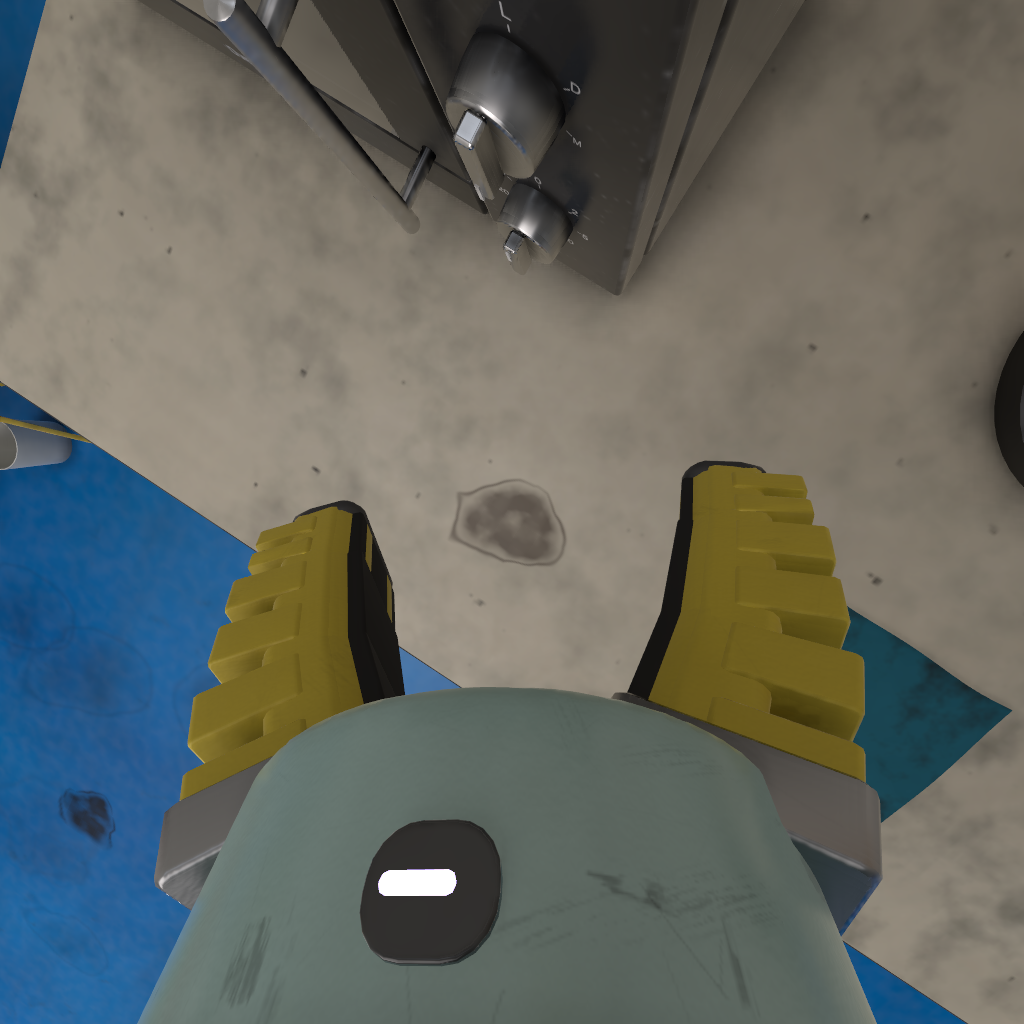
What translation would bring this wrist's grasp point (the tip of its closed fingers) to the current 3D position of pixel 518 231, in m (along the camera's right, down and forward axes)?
(0.001, -0.159, 0.131)

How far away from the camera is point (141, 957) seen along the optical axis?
5.910 feet

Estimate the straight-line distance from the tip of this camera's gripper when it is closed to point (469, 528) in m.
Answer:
0.287

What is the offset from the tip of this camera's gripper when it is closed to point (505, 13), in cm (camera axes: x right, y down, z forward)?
(-0.5, -15.8, 2.1)

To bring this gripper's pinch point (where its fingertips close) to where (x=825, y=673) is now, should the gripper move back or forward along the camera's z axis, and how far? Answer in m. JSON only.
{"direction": "back", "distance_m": 0.058}

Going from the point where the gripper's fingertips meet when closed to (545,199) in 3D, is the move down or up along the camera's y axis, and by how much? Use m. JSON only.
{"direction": "up", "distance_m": 0.171}

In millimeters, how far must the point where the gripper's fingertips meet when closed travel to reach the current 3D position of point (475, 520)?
284

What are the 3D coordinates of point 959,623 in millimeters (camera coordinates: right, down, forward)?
(340, 85, 356)

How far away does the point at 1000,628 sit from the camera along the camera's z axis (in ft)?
1.155

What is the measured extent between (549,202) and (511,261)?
0.034 metres

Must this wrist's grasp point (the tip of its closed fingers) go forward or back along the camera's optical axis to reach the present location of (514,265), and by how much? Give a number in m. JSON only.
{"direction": "forward", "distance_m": 0.154}

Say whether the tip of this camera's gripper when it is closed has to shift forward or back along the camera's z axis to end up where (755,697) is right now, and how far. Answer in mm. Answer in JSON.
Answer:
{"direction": "back", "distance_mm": 59}

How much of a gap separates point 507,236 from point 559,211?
3.6cm

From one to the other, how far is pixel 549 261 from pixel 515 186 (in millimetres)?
40

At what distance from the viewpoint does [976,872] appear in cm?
38.7

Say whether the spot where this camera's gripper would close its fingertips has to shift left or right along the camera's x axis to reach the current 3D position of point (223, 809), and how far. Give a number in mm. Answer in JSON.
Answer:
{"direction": "left", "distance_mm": 37}

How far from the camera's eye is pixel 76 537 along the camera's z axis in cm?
150.4

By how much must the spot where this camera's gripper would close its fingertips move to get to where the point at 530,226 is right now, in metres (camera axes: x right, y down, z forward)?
(0.007, -0.160, 0.129)

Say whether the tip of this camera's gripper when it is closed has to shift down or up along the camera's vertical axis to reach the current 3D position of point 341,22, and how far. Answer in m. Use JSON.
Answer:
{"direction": "up", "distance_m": 0.221}

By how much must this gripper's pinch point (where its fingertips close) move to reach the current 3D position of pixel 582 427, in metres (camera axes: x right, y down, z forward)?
(0.053, -0.077, 0.255)
